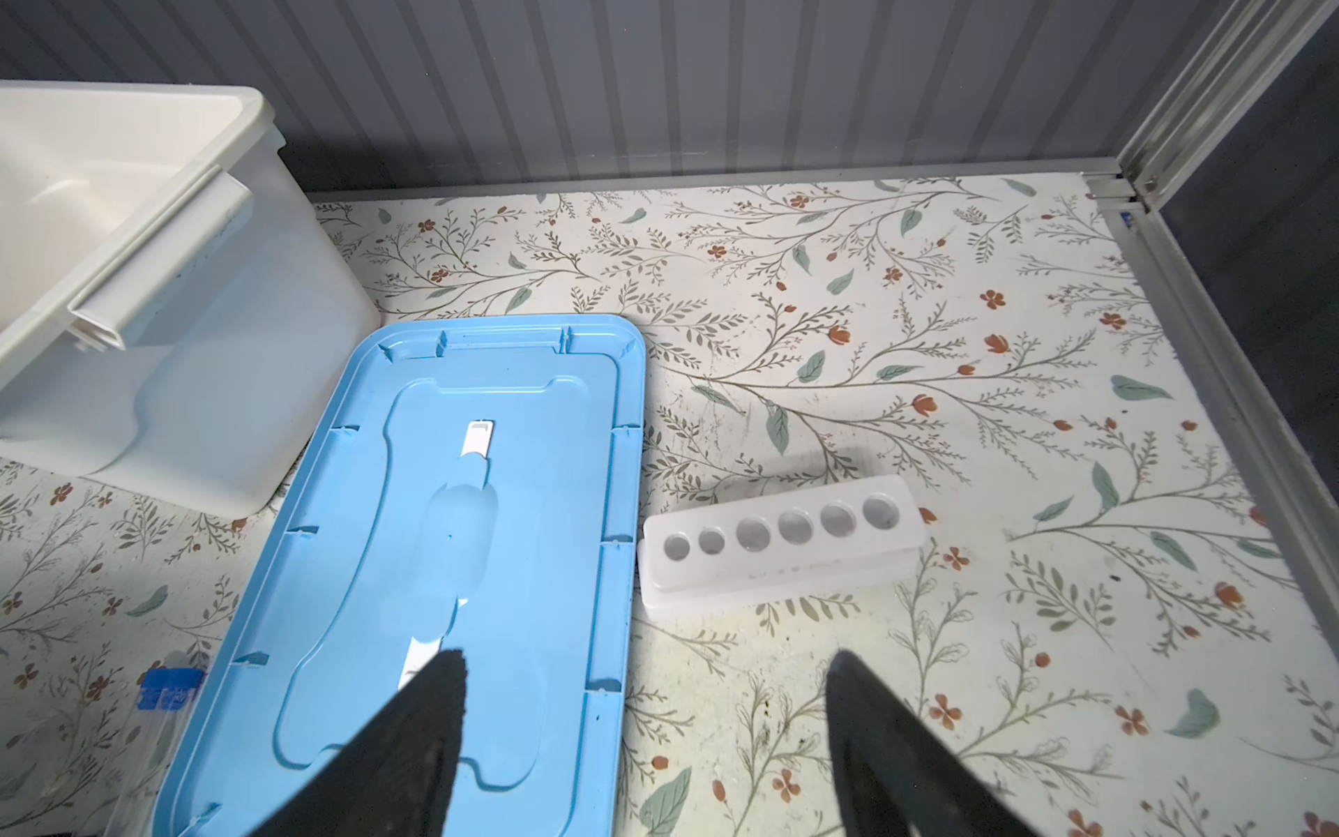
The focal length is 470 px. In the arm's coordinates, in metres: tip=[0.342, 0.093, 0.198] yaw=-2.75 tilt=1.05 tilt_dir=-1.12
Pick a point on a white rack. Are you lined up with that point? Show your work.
White rack: pixel (783, 543)
Going straight down, the gripper lands at: (682, 714)
Error right in the image ≈ 0.058 m
Error up in the image ≈ 0.066 m
Image right, in the arm's axes = (cos(yaw), sin(yaw)) = (cos(-2.75), sin(-2.75)) = (-0.924, -0.382)
Image up, in the arm's axes = (-sin(yaw), cos(yaw)) = (0.382, -0.924)
Move = error right * image right + error up * image up = 0.058 * (-0.924, -0.382) + 0.066 * (0.382, -0.924) = (-0.028, -0.083) m
Target = tip + move = (0.342, 0.093) + (-0.028, -0.083) = (0.314, 0.010) m
Length of the move = sqrt((-0.028)^2 + (-0.083)^2) = 0.088 m
Lined up (within 0.02 m)? 0.088 >= 0.02, so no
